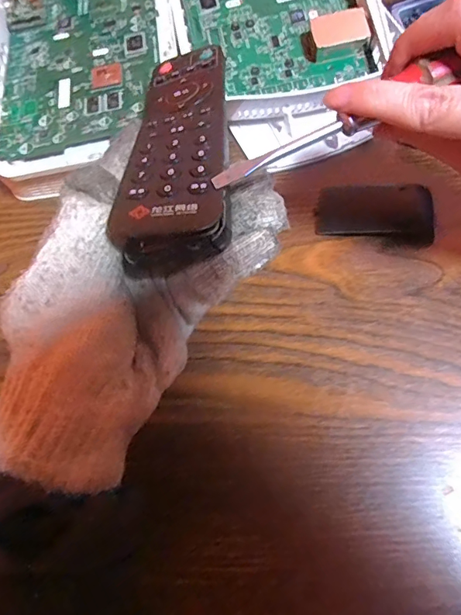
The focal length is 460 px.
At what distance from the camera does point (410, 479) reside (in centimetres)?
23.0

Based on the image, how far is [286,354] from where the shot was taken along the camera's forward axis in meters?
0.257

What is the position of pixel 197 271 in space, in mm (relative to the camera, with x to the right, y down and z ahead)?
(-14, -16, 200)

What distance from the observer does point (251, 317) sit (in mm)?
268

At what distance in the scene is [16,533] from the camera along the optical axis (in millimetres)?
173

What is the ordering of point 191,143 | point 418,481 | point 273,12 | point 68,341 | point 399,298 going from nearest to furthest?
point 68,341, point 191,143, point 418,481, point 399,298, point 273,12

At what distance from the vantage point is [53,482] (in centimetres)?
18.1

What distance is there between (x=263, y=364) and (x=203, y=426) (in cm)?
4.5

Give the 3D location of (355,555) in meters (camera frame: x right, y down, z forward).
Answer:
(0.059, 0.115, 0.222)

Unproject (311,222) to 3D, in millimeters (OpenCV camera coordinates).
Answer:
(51, -53, 282)

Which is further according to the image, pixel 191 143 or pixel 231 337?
pixel 231 337

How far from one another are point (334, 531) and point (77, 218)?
18.4 cm

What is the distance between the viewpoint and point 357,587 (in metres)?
0.218

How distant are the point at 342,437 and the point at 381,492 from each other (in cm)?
3.1

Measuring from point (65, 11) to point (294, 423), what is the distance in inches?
12.54

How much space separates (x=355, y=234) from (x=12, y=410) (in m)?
0.199

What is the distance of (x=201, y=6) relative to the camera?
0.314 m

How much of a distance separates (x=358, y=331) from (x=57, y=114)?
22.6 cm

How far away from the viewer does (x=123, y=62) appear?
0.965ft

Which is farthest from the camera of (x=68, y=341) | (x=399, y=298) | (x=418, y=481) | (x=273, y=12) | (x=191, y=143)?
(x=273, y=12)

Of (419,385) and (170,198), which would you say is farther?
(419,385)

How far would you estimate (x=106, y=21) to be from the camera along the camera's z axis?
31.1cm

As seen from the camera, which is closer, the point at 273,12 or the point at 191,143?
the point at 191,143
